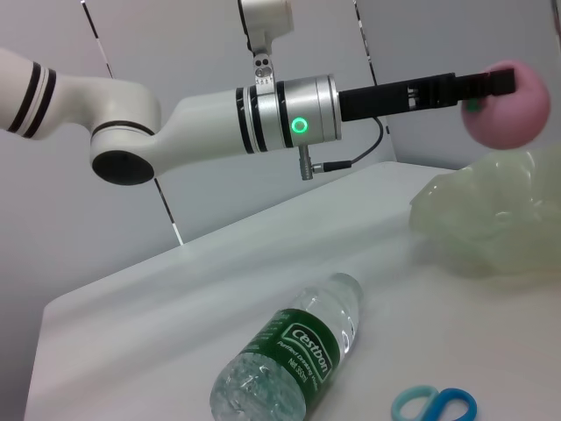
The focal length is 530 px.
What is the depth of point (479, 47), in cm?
64.5
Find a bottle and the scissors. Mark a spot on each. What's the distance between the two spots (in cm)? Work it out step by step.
Bottle: at (277, 377), depth: about 33.0 cm
Scissors: at (436, 401), depth: about 32.6 cm
Offset across the image: about 9.8 cm
Depth offset = 33.0 - 32.6 = 0.4 cm
Distance = sqrt(offset across the image^2 + depth offset^2) = sqrt(9.8^2 + 0.4^2) = 9.8 cm
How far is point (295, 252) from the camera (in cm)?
66.7
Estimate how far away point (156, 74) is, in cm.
80.1
